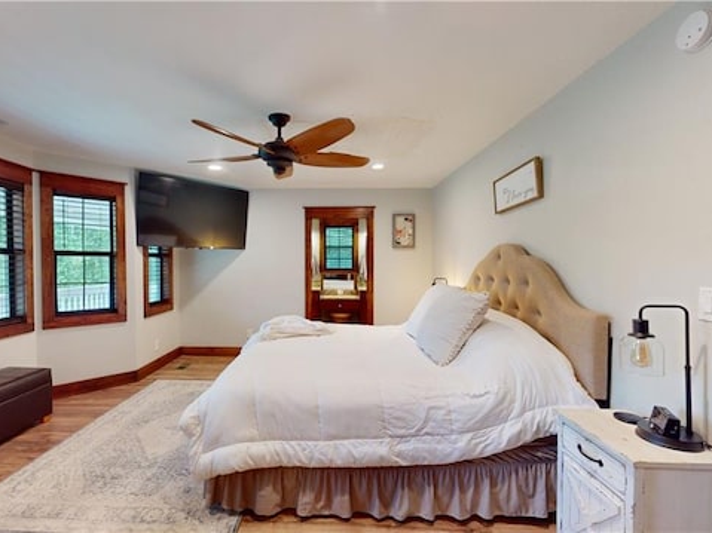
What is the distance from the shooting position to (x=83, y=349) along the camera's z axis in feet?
12.0

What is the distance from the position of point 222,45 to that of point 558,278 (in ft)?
7.22

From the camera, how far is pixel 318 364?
88.6 inches

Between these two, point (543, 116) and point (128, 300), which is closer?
point (543, 116)

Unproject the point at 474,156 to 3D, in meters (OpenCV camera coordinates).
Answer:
(1.09, -1.03, 3.75)

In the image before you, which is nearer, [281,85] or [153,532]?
[153,532]

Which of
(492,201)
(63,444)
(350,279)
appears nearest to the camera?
(63,444)

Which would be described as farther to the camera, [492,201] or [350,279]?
[350,279]

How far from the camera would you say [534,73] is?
2.15 metres

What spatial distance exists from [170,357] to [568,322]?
4.58 metres

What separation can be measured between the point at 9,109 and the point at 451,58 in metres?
2.81

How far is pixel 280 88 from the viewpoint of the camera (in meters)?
2.20

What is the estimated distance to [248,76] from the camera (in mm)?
2042

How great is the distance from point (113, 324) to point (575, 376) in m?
4.08

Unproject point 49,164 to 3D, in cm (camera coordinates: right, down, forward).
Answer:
(-291, -97, 339)

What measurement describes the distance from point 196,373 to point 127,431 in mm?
1619

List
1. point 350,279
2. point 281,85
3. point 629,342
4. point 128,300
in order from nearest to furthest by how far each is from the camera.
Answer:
point 629,342 → point 281,85 → point 128,300 → point 350,279

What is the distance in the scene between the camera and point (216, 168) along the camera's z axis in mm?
4078

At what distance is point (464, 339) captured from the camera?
94.7 inches

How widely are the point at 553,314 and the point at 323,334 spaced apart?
5.39 ft

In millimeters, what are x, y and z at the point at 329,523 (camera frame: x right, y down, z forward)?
(-144, 1286, 1927)

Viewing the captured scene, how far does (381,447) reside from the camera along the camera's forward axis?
186 centimetres

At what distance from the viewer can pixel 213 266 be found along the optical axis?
523 cm
